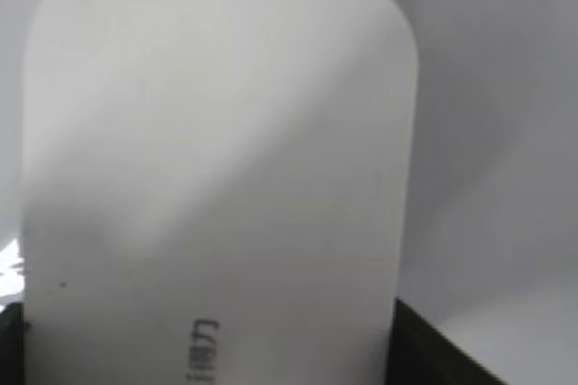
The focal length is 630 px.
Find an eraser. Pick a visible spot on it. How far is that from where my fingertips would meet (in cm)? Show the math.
Where the fingertips would meet: pixel (200, 341), depth ≈ 12.1 cm
Eraser: pixel (218, 218), depth ≈ 9.9 cm
Ahead = object depth - fingertip depth = 9.9 - 12.1 = -2.2 cm
Right of the fingertips ≈ 0.3 cm
Down from the fingertips ≈ -2.4 cm
Total distance = sqrt(ahead^2 + right^2 + down^2) = sqrt((-2.2)^2 + 0.3^2 + (-2.4)^2) = 3.3 cm
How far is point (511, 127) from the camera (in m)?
0.13
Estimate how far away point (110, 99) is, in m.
0.10
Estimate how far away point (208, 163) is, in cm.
9.7
